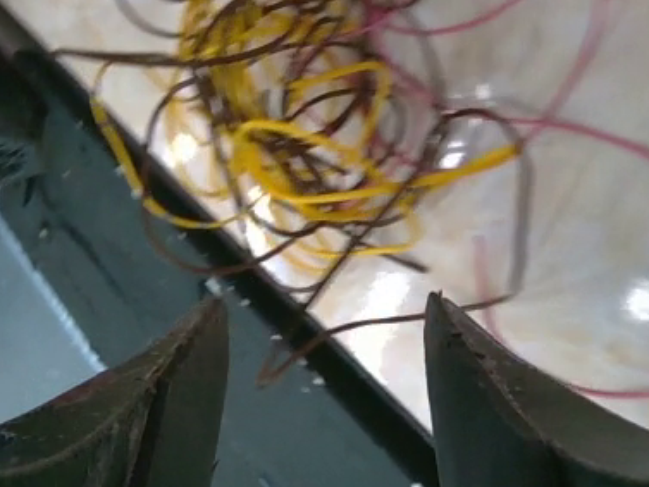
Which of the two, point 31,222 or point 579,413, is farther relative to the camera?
point 31,222

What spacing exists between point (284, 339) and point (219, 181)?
0.070 metres

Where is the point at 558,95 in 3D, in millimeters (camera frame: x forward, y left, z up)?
(166, -59, 37)

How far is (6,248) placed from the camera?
0.454 metres

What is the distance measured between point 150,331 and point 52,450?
0.889 ft

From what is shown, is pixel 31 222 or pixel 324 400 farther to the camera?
pixel 31 222

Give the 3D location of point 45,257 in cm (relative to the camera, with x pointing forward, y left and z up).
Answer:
(40.9, 16.7, -0.8)

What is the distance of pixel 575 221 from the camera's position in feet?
0.558

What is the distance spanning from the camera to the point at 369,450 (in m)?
0.243

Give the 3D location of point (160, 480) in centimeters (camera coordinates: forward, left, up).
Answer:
(8.9, 2.1, -3.1)

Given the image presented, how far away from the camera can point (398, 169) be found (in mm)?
208

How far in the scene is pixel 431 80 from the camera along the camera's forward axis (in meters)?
0.193

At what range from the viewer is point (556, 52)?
0.538 feet

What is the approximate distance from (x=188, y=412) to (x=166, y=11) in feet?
0.719

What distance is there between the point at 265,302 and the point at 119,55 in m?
0.139

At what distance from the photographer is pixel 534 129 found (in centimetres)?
17.3

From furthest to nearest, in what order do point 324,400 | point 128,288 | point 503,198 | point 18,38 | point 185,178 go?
point 18,38 → point 128,288 → point 185,178 → point 324,400 → point 503,198

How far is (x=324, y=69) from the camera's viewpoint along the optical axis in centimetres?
22.0

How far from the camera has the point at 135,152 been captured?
32.3 cm

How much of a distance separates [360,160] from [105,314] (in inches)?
8.27

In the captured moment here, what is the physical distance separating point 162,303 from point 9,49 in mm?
191

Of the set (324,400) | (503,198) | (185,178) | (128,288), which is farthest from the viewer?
(128,288)

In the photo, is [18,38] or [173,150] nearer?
[173,150]
